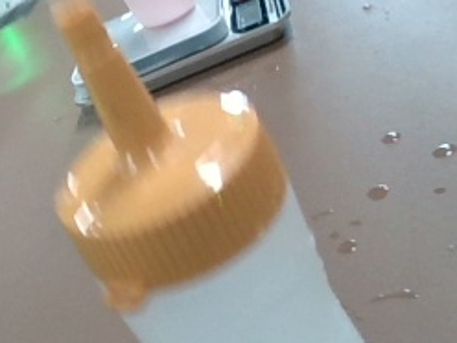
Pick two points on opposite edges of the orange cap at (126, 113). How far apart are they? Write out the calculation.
Physical size: about 6.6 cm
Endpoints: (59, 2), (218, 266)
Size in pixels = sqrt((218 - 59)^2 + (266 - 2)^2) = 308 px
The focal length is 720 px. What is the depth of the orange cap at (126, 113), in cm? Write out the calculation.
Distance = focal length * physical size / size in pixels = 720 * 6.6 / 308 = 15.4 cm
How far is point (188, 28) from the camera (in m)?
0.610
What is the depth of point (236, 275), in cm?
15.7
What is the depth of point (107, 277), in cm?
16.1
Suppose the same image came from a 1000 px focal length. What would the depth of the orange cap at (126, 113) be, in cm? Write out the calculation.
Distance = focal length * physical size / size in pixels = 1000 * 6.6 / 308 = 21.4 cm
